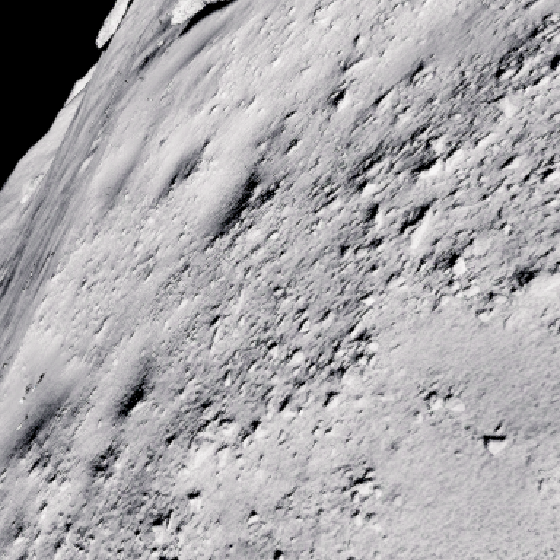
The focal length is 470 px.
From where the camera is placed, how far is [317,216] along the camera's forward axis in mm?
2389

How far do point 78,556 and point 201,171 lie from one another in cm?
271

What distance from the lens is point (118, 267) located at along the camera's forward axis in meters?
3.85

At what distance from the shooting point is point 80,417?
288cm

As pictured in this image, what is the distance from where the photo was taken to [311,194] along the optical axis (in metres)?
2.54

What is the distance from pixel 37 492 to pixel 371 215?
8.87 ft

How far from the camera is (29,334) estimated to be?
452 cm

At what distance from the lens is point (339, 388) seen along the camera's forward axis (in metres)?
1.68

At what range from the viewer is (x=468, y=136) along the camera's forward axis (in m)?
2.00

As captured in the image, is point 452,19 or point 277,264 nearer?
point 277,264

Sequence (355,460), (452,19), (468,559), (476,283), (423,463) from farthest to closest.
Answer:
(452,19) > (476,283) > (355,460) > (423,463) > (468,559)

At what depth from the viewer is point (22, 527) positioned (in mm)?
2753

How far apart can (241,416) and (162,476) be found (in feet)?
1.68

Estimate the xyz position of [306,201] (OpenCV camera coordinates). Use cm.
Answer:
(12, -40, 253)

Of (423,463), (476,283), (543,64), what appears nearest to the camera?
(423,463)

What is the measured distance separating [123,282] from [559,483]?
3.22 meters

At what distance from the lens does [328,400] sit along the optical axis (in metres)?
1.68

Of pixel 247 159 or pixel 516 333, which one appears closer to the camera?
pixel 516 333

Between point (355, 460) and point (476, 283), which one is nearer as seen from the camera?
point (355, 460)

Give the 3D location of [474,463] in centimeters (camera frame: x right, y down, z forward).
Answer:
(50, 48, 126)

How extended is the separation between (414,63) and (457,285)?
149cm

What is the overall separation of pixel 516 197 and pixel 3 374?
5.40 m

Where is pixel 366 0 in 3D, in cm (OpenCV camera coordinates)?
(53, -178, 322)
